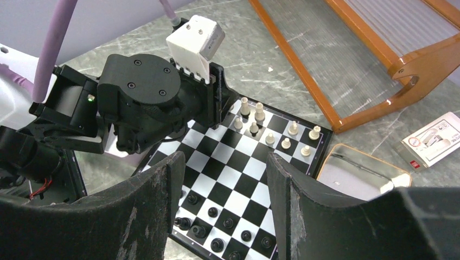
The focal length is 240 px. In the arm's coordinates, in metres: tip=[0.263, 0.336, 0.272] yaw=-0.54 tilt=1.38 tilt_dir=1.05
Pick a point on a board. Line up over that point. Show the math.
Board: at (225, 151)
Spot straight below the gripper: (242, 217)
Error right in the image ≈ -0.029 m
Error up in the image ≈ 0.110 m
Image right, in the arm's axes = (cos(yaw), sin(yaw)) = (cos(-0.54), sin(-0.54)) = (0.858, -0.514)
Image up, in the arm's axes = (-sin(yaw), cos(yaw)) = (0.514, 0.858)
Move = error right × image right + error up × image up = -0.029 × (0.858, -0.514) + 0.110 × (0.514, 0.858) = (0.032, 0.109) m
New position = tip + move = (0.263, 0.336) + (0.032, 0.109) = (0.295, 0.445) m
Distance to move = √(0.032² + 0.109²) = 0.114 m
Already lined up (within 0.02 m)? 0.114 ≥ 0.02, so no
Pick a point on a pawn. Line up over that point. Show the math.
Pawn: at (244, 110)
Spot straight below the gripper: (242, 217)
Error right in the image ≈ 0.007 m
Error up in the image ≈ 0.185 m
Image right, in the arm's axes = (cos(yaw), sin(yaw)) = (cos(-0.54), sin(-0.54)) = (0.858, -0.514)
Image up, in the arm's axes = (-sin(yaw), cos(yaw)) = (0.514, 0.858)
Move = error right × image right + error up × image up = 0.007 × (0.858, -0.514) + 0.185 × (0.514, 0.858) = (0.101, 0.155) m
New position = tip + move = (0.263, 0.336) + (0.101, 0.155) = (0.364, 0.491) m
Distance to move = √(0.101² + 0.155²) = 0.185 m
Already lined up (within 0.02 m)? 0.185 ≥ 0.02, so no
